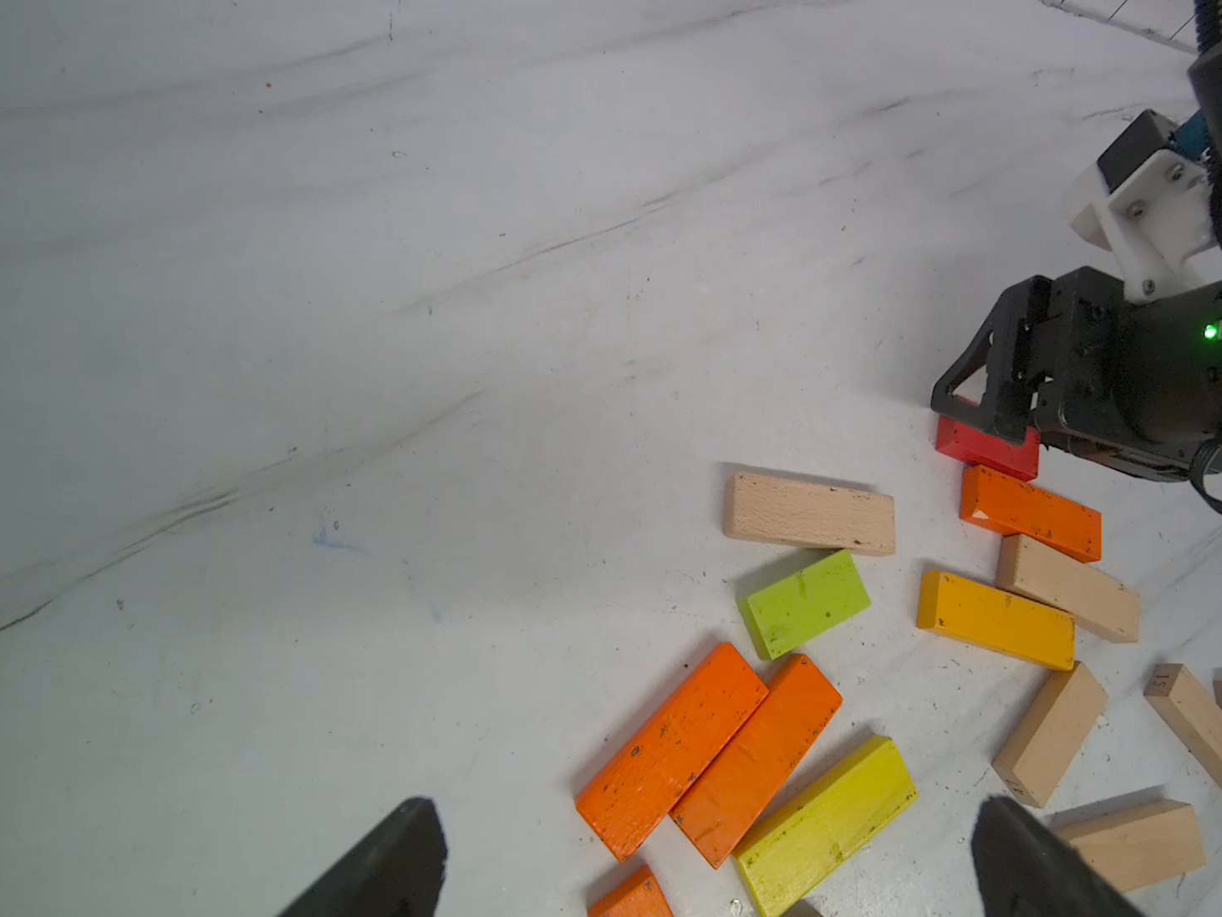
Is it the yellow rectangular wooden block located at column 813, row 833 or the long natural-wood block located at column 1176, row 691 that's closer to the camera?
yellow rectangular wooden block

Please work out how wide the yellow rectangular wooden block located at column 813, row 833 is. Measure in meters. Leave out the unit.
0.034

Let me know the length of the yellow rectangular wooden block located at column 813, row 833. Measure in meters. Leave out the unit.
0.088

